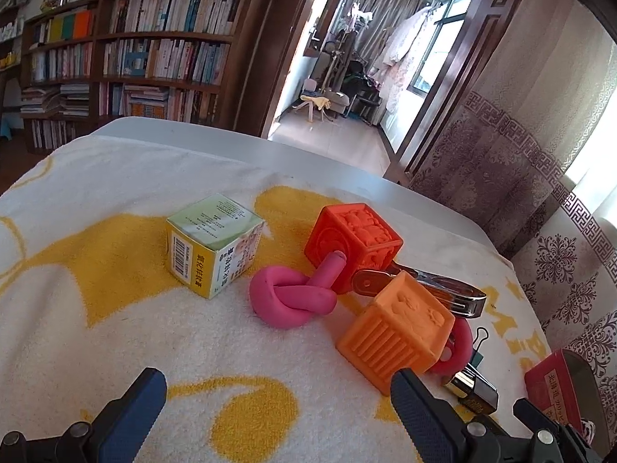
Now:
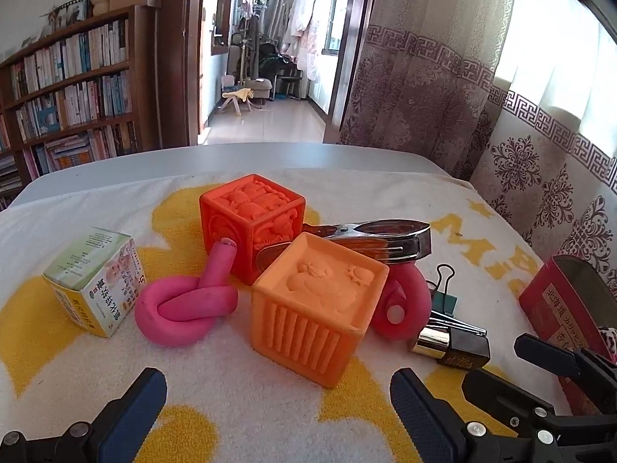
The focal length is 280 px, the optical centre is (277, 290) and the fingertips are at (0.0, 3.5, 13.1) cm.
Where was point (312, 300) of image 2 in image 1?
[408, 325]
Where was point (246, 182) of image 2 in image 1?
[358, 208]
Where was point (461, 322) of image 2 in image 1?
[481, 376]
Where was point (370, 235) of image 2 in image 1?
[442, 288]
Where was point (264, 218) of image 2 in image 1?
[374, 247]
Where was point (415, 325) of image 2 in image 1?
[455, 366]
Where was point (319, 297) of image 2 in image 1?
[412, 324]
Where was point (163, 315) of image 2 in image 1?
[278, 297]
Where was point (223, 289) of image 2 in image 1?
[331, 293]
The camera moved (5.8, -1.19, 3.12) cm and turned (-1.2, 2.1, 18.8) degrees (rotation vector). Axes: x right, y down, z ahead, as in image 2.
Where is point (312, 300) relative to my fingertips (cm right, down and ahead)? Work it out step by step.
Same point in image 1: (408, 325)
Lens distortion: too large to triangulate
Depth ~ 12.2 cm
Right of the camera = (x - centre x) * depth / focal length = (312 - 277) * 12.2 / 280 = 1.5 cm
Down from the camera = (y - centre y) * depth / focal length = (300 - 290) * 12.2 / 280 = 0.4 cm
From the fingertips = (right, down, depth) - fingertips = (1.5, 0.4, 12.2) - (0.0, 3.5, 13.1) = (1.5, -3.1, -0.9) cm
Is that point where the fingertips would close? no
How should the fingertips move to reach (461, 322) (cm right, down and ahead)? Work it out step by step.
Same point in image 1: (481, 376)
Lens distortion: noticeable, but triangulation still works here
Corrected for the turn = (481, 376) rotated by (1.2, -2.1, -18.8) degrees = (480, 301)
Disparity in y = 301 - 322 = -21 px
Pixels from centre = 301 - 290 = 11 px
Depth = (focal length * move down - pixels from centre * move ahead) / disparity = (280 * (-1.19) - 11 * 3.12) / (-21) = (-333.2 - 34.32) / (-21) = -367.52 / (-21) = 17.5 cm
Right of the camera ~ 13.6 cm
Down from the camera ~ 2.4 cm
From the fingertips = (right, down, depth) - fingertips = (13.6, 2.4, 17.5) - (0.0, 3.5, 13.1) = (13.6, -1.1, 4.4) cm
Is that point where the fingertips would close? no
